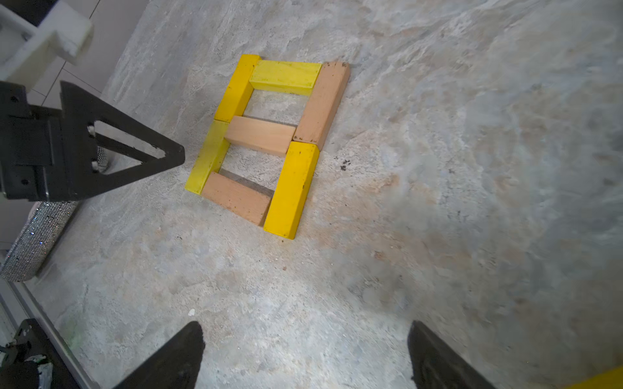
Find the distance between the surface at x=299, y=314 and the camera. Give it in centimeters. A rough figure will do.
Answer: Roughly 20 centimeters.
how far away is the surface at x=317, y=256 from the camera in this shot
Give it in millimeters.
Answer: Close to 204 millimeters.
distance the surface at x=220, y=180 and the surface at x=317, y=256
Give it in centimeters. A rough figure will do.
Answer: roughly 14 centimeters
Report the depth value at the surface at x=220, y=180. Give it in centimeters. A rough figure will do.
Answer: Somewhere near 25 centimeters.
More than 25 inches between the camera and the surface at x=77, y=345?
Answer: no
